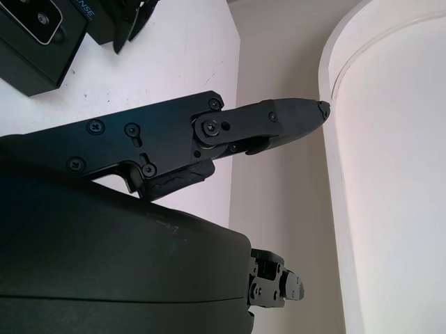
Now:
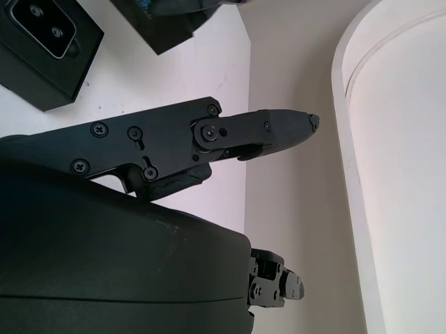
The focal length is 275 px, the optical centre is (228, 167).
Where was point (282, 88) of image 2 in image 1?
[271, 85]
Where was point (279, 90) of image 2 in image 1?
[268, 86]
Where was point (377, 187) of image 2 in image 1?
[359, 184]
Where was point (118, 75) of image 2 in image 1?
[105, 64]
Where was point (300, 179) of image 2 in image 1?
[285, 175]
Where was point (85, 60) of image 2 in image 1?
[71, 47]
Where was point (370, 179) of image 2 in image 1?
[353, 176]
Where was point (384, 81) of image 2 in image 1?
[369, 81]
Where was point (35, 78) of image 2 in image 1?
[20, 62]
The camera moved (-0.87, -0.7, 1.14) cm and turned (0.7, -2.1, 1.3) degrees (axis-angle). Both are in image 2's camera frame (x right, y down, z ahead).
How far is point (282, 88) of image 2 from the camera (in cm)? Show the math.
Same point in image 1: (271, 85)
Lens distortion: small
Without the rotation = (271, 85) rotated by (-0.7, 2.1, -1.3) degrees = (279, 87)
Disparity in x = 279 - 282 = -3 px, too small to triangulate
Depth by eye ≈ 93.5 cm
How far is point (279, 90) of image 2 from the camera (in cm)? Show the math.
Same point in image 1: (268, 86)
Lens distortion: small
Without the rotation = (268, 86) rotated by (-0.7, 2.1, -1.3) degrees = (276, 88)
Disparity in x = 276 - 279 = -3 px, too small to triangulate
Depth by eye ≈ 93.5 cm
